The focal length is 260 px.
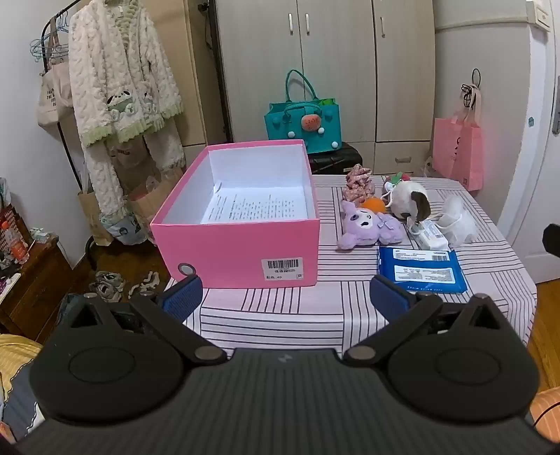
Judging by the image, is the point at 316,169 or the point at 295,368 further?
the point at 316,169

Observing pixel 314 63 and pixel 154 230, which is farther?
pixel 314 63

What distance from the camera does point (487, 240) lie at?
0.372 metres

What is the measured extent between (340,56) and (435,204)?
86.6cm

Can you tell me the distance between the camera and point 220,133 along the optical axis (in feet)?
4.625

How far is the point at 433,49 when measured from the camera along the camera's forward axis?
95.1cm

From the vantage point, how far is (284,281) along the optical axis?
0.327 metres

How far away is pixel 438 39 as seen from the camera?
94.0 centimetres

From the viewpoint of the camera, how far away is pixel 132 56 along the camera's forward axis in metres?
0.792

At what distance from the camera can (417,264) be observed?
1.079ft

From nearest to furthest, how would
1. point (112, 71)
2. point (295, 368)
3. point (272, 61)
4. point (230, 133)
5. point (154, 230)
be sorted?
point (295, 368), point (154, 230), point (112, 71), point (272, 61), point (230, 133)

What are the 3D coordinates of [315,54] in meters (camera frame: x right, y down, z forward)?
(0.143, -0.716, 0.991)

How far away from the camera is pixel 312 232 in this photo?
0.283 metres

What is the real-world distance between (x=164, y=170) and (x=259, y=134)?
1.695ft

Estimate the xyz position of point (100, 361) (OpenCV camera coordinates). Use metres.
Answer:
(-0.047, 0.037, 0.047)

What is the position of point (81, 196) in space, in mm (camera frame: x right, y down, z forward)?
(-1113, -109, 1119)

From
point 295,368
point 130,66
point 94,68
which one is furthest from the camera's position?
point 130,66

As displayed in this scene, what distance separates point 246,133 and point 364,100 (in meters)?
0.584

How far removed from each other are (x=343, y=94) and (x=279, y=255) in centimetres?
104.2

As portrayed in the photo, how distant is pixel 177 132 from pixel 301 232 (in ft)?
3.981

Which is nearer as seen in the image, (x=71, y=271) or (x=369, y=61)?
(x=71, y=271)

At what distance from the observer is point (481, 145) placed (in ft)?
2.534

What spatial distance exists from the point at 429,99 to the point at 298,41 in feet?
2.362
